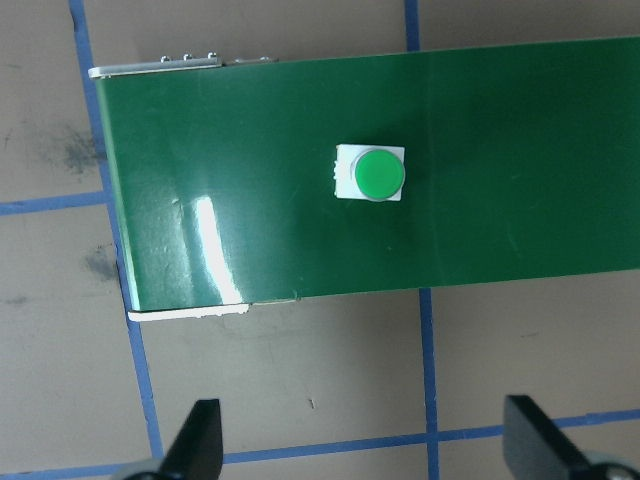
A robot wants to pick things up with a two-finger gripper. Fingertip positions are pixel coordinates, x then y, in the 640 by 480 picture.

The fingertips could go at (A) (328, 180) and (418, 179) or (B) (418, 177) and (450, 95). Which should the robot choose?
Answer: A

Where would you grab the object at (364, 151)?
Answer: [[358, 213], [379, 130]]

